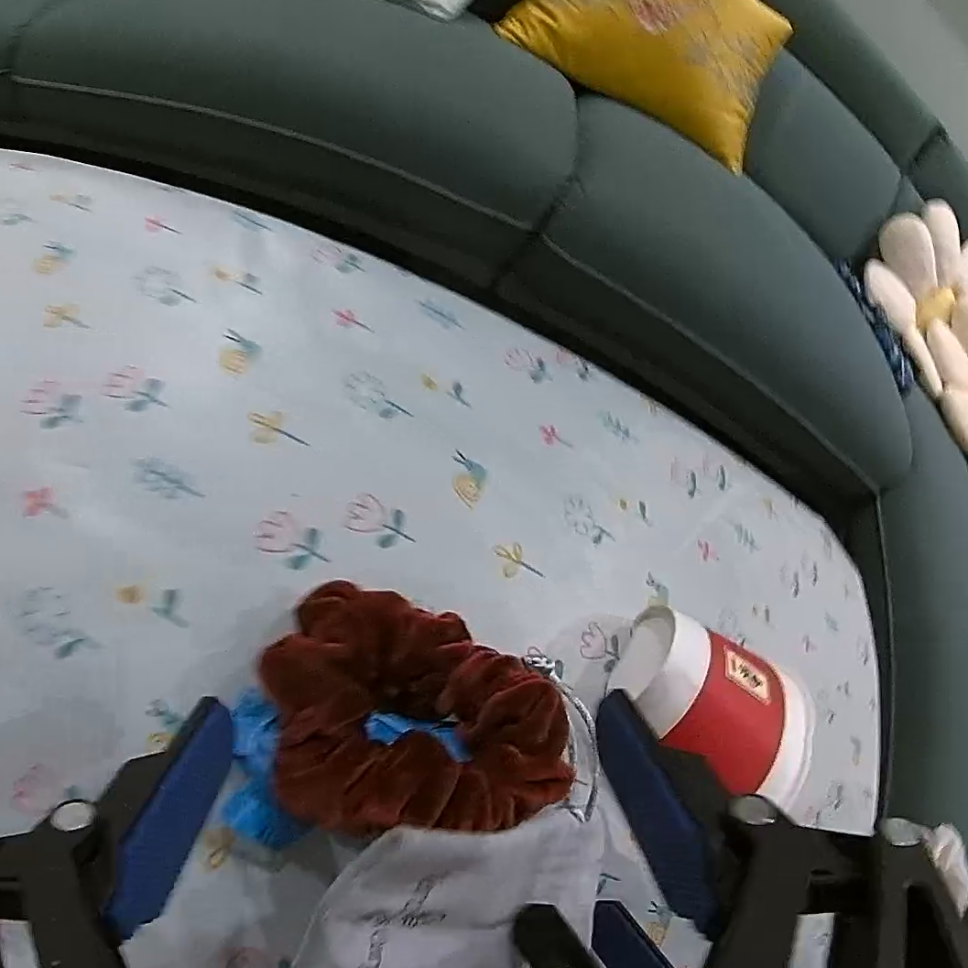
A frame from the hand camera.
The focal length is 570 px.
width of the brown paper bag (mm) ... not in the image
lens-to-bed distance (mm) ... no bed in this image
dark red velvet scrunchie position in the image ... (418, 712)
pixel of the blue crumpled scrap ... (254, 776)
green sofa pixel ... (318, 89)
